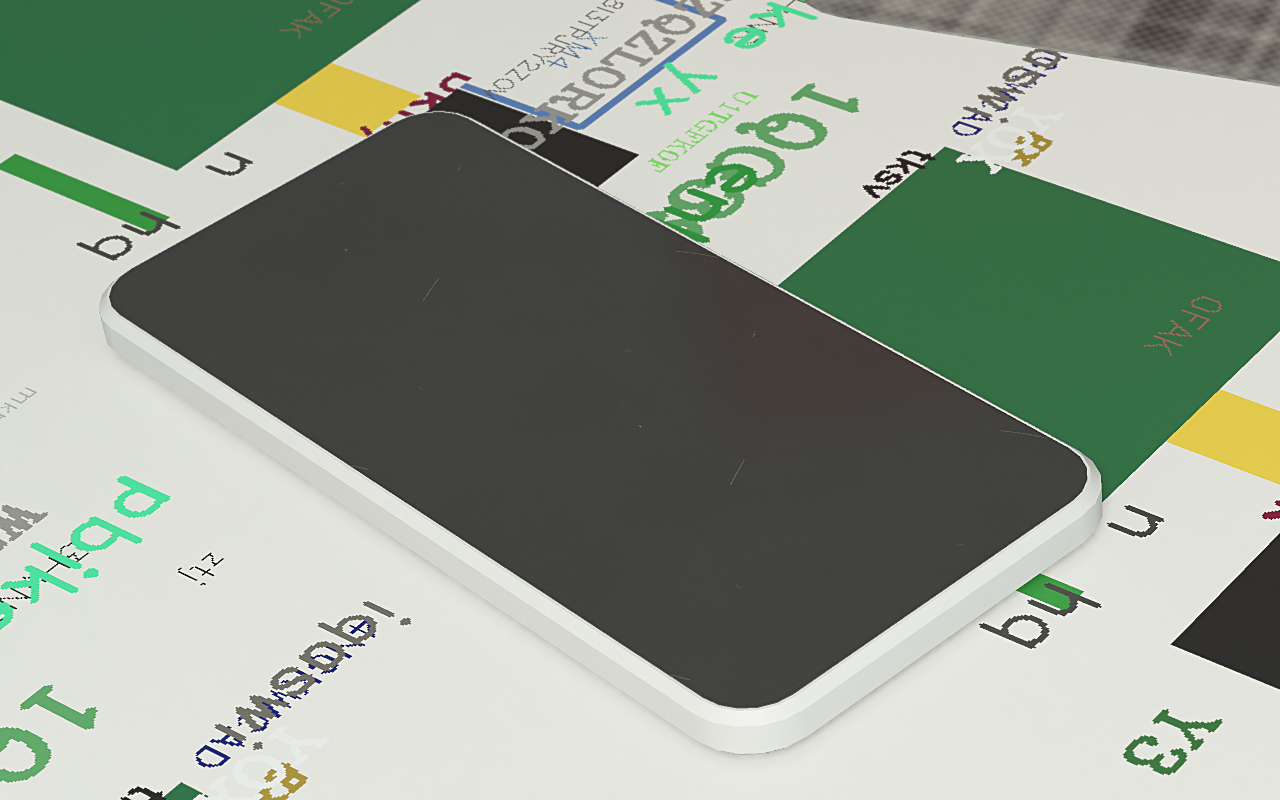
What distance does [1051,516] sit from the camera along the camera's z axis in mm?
558

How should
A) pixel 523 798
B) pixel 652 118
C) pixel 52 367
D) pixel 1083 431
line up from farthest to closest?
pixel 652 118 > pixel 52 367 > pixel 1083 431 > pixel 523 798

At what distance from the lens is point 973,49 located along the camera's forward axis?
0.67 m

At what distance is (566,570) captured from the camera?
0.56 m

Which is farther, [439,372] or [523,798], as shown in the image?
[439,372]

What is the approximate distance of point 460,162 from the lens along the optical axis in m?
0.65

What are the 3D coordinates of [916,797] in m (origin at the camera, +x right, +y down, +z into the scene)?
(0.037, 0.053, 0.526)

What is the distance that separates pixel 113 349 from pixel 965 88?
151mm

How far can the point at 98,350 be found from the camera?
0.63 metres

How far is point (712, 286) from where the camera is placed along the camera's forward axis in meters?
0.61

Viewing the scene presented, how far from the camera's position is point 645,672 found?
54.1cm

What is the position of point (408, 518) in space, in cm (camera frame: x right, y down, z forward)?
(-3.4, 1.7, 57.4)

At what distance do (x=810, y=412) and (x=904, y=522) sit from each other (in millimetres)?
30

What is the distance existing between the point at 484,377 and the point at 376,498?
30 mm

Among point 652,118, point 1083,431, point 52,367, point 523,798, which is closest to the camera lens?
point 523,798

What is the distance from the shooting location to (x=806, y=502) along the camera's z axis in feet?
1.85

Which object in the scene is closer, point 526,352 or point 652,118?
point 526,352

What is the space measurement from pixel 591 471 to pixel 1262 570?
0.10 meters

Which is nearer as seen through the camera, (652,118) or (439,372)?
(439,372)

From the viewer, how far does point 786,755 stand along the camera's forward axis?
535 mm

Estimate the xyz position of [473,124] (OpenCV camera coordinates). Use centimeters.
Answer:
(-2.8, -4.6, 65.5)

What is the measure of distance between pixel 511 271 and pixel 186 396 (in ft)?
0.18

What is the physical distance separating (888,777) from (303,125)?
19.8cm
